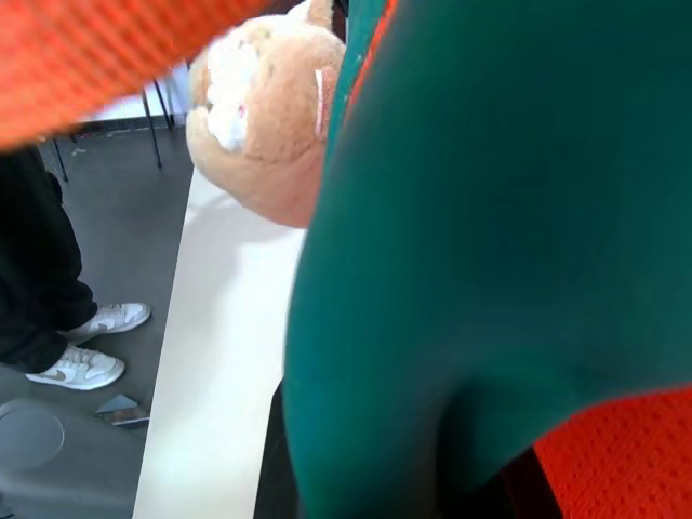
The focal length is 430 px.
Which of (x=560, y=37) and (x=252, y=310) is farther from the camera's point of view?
(x=252, y=310)

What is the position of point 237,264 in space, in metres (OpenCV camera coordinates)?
(-0.088, 0.004, 0.366)

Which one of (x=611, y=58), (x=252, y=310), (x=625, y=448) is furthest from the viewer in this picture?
(x=252, y=310)

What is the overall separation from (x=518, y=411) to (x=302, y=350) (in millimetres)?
32

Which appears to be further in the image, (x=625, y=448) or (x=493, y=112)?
(x=625, y=448)

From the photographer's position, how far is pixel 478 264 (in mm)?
49

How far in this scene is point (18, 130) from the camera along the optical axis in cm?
7.0

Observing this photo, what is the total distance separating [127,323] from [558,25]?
4.760ft

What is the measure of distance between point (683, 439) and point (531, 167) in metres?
0.07

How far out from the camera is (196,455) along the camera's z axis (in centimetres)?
23.8

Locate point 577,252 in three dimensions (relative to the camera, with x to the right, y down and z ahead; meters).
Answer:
(0.027, -0.001, 0.048)

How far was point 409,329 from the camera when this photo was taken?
50 mm

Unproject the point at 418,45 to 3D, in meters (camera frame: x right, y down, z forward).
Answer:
(0.008, -0.021, 0.042)

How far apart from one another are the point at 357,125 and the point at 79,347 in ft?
4.79

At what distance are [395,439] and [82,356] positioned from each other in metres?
1.33

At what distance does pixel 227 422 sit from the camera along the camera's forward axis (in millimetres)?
253

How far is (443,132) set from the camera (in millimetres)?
44

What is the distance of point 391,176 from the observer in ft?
0.15

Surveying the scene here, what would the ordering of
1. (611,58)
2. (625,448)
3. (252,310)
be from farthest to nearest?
(252,310)
(625,448)
(611,58)

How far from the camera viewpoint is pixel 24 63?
6.5cm

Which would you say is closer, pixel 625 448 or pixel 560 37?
pixel 560 37

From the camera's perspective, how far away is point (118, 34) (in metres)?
0.06
